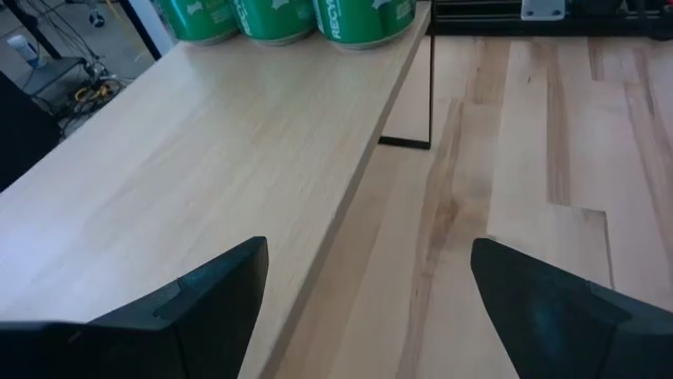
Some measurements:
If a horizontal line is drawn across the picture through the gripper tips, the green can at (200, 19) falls above it.
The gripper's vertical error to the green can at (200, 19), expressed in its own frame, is 8.9 centimeters up.
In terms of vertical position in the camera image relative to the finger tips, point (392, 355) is further down.
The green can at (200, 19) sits 22.3 centimeters from the gripper's fingertips.
